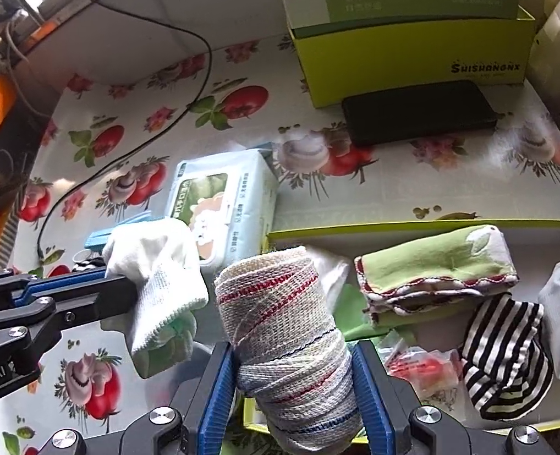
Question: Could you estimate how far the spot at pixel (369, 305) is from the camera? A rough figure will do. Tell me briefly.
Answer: 21 centimeters or so.

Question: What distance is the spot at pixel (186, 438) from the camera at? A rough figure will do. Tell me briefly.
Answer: The spot at pixel (186, 438) sits about 7 centimeters away.

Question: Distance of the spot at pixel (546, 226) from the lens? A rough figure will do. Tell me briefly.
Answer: 21 centimeters.

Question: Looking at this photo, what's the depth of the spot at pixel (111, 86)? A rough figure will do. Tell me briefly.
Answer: The spot at pixel (111, 86) sits about 56 centimeters away.

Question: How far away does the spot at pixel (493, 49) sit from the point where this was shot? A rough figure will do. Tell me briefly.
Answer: I'd estimate 28 centimeters.

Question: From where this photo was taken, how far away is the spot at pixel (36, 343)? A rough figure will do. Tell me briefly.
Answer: 9 centimeters from the camera.

